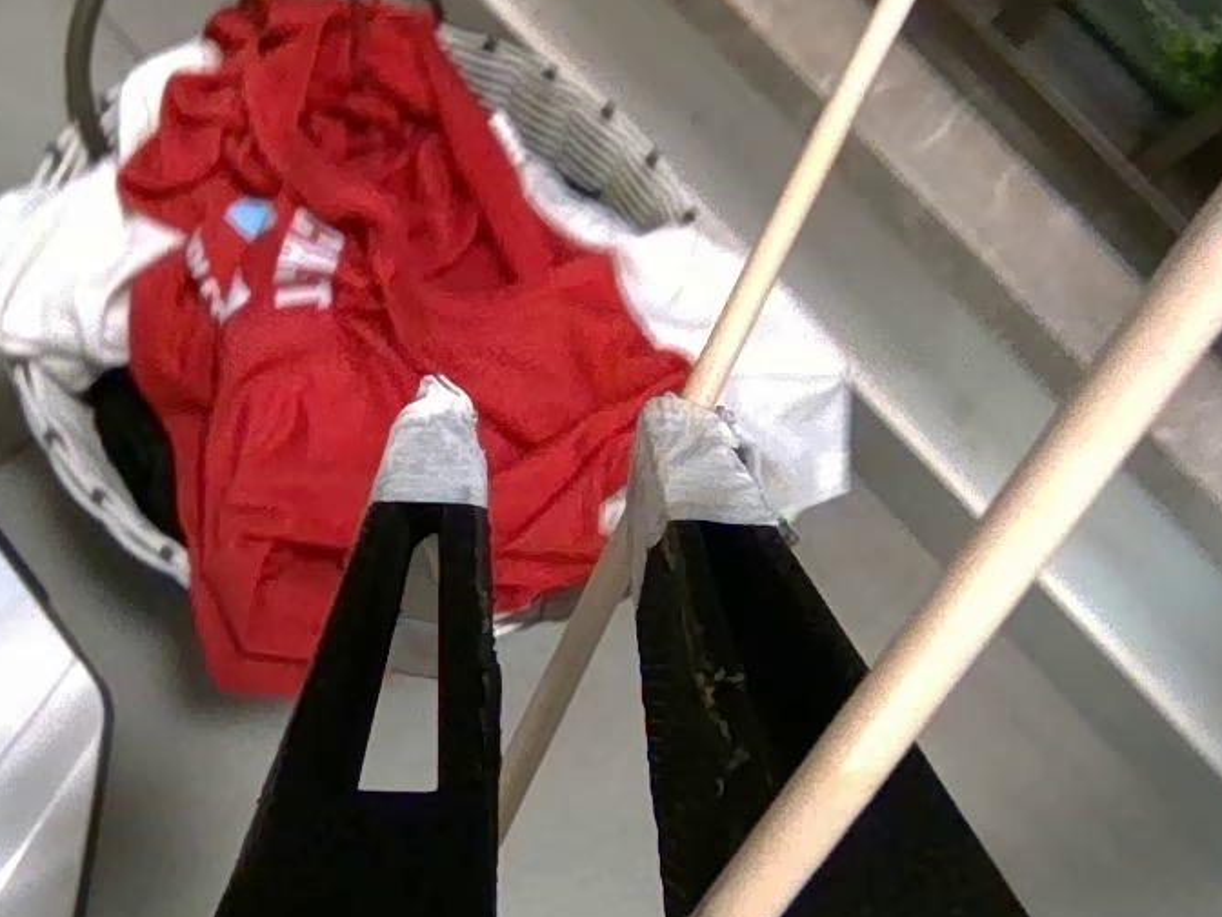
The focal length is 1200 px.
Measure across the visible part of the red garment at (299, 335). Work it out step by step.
Physical size: about 22.4 cm
Edges: (146, 395), (561, 234)
Size in pixels = sqrt((561 - 146)^2 + (395 - 234)^2) = 445 px
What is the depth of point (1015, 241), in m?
0.800
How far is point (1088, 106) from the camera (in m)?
0.787
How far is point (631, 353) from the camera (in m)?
0.575
